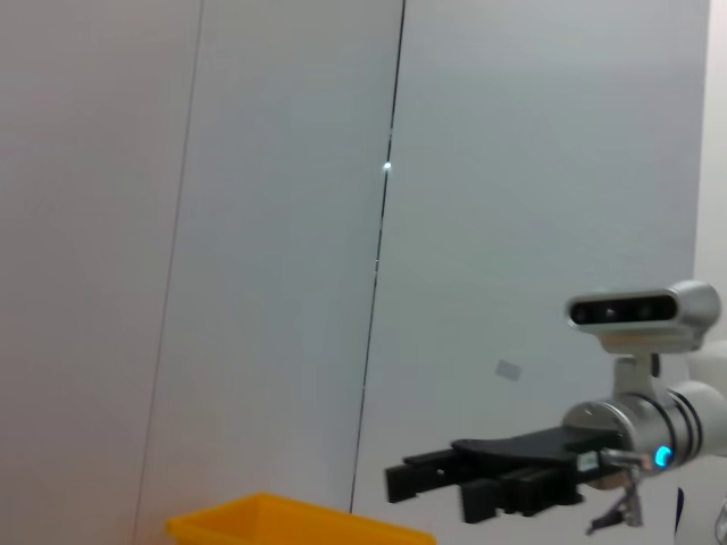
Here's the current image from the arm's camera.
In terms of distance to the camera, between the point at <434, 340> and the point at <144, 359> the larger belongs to the point at <434, 340>.
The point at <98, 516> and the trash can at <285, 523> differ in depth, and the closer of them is the point at <98, 516>.
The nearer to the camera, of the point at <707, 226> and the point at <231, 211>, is the point at <231, 211>.
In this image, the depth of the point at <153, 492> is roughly 62.3 cm.
